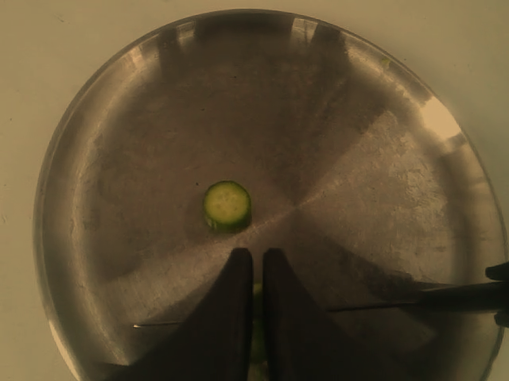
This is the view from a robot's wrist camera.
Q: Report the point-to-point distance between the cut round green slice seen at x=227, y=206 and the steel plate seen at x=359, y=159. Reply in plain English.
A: I get 0.099 meters.
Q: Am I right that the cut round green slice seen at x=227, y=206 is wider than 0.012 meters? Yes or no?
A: yes
